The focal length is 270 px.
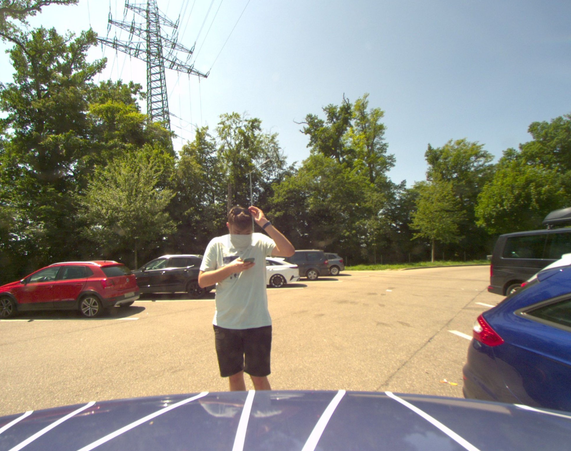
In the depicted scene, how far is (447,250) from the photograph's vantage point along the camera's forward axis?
39106 millimetres

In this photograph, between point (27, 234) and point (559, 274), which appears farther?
point (27, 234)

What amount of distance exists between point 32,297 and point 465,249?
45.4m

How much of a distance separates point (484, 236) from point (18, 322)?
1915 inches

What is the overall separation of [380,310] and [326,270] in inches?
279

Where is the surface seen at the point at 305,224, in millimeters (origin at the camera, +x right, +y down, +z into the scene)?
(2016, -18, 30519)

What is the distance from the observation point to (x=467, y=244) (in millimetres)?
39717

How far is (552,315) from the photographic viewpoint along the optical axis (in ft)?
5.36

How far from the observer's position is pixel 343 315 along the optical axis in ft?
22.8

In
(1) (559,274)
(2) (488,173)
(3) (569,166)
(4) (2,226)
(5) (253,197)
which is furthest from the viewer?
(3) (569,166)

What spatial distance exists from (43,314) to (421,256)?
127 ft

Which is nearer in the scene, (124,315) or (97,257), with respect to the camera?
(124,315)

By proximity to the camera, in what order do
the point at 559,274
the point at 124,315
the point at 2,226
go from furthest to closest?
the point at 2,226 → the point at 124,315 → the point at 559,274

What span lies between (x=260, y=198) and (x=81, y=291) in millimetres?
24541

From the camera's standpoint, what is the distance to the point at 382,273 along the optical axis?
19.5 metres

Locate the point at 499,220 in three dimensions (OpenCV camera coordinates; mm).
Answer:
(19915, -235, 28216)

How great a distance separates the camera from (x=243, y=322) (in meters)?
1.88

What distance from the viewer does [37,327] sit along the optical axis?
18.8 ft

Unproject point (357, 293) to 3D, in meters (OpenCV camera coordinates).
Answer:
(2.77, 2.70, 10.68)

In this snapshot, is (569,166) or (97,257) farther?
(569,166)

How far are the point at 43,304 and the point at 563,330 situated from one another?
29.7 ft

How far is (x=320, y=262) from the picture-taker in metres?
14.8

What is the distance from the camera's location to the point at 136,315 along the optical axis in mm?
7034
